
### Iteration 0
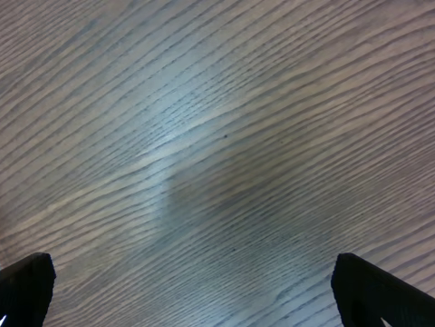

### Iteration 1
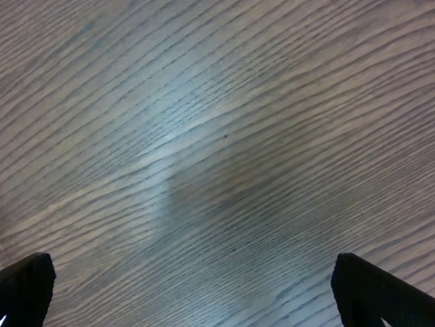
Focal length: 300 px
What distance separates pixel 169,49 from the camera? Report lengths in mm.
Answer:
244
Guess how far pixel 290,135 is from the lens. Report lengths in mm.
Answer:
253
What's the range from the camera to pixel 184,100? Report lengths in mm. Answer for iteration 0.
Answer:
248
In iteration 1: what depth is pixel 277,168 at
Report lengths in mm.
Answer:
254
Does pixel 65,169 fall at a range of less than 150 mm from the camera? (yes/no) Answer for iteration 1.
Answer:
no
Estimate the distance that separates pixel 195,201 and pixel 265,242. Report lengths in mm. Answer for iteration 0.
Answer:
70
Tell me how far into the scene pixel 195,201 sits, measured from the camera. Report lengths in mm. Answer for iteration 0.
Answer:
254
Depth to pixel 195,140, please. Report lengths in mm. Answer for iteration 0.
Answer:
251
